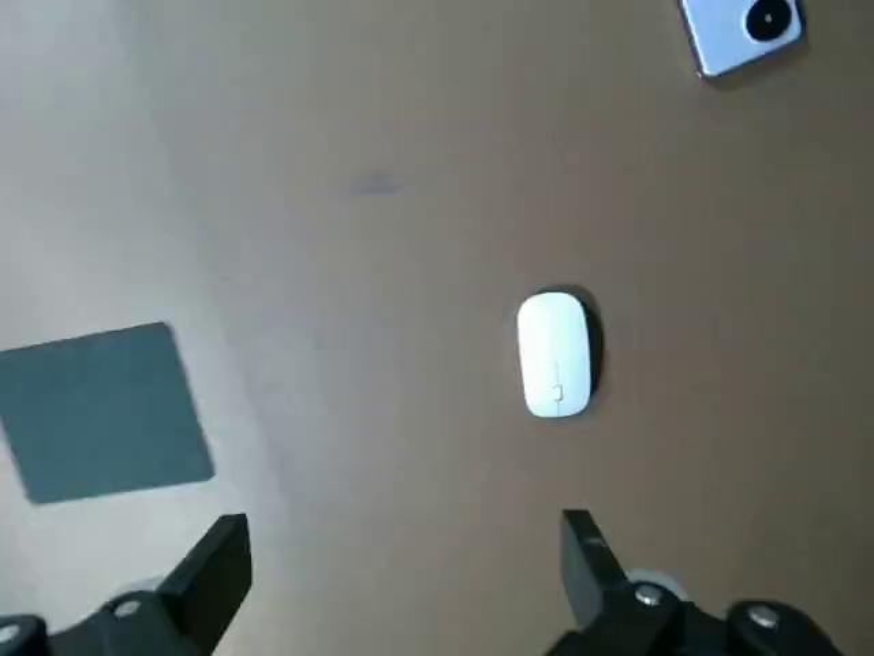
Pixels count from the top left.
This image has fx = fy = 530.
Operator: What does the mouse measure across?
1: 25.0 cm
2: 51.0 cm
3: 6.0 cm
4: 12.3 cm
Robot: 3: 6.0 cm
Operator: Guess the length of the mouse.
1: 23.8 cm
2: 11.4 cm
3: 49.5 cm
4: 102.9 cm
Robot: 2: 11.4 cm
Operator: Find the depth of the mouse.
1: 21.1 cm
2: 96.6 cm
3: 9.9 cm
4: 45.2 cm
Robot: 4: 45.2 cm
